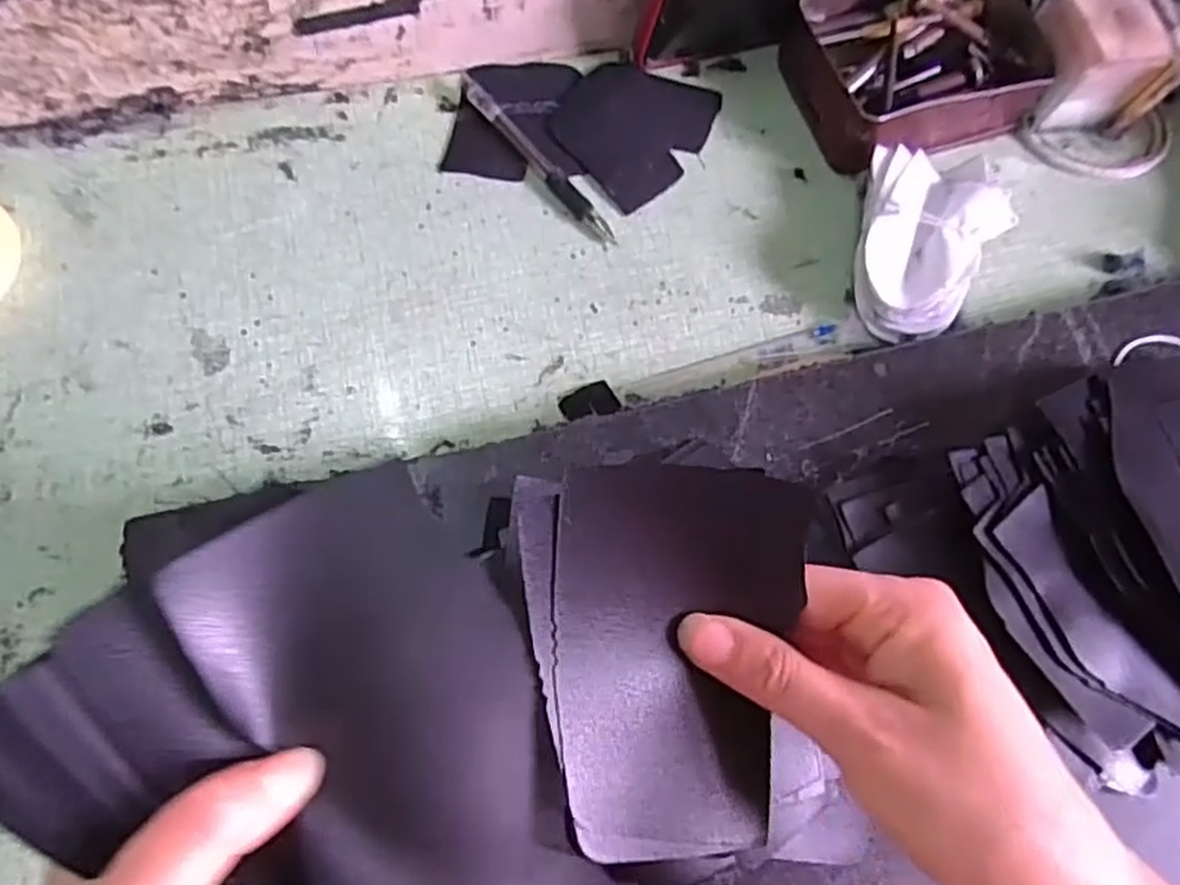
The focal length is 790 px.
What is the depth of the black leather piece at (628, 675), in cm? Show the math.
Opposite edges: (654, 462), (654, 862)
True size: about 11.4 cm
Size in pixels = 862 - 462 = 400 px
Depth = focal length * true size / size in pixels = 790 * 11.4 / 400 = 22.5 cm
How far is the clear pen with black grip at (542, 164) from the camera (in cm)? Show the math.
Opposite edges: (461, 76), (613, 243)
True size: about 12.4 cm
Size in pixels = sqrt((613 - 461)^2 + (243 - 76)^2) = 226 px
Depth = focal length * true size / size in pixels = 790 * 12.4 / 226 = 43.3 cm
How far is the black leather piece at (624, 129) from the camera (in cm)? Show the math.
Opposite edges: (606, 195), (719, 92)
True size: about 8.7 cm
Size in pixels = sqrt((719 - 606)^2 + (195 - 92)^2) = 153 px
Depth = focal length * true size / size in pixels = 790 * 8.7 / 153 = 44.9 cm
